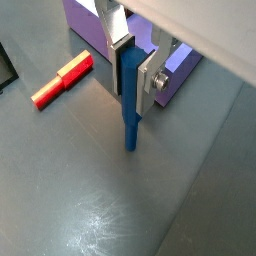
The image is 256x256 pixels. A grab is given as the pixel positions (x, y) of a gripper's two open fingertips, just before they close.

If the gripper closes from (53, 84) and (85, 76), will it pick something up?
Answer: No

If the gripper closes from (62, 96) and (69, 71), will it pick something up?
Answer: No

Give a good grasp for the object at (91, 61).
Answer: [[50, 75], [68, 103]]

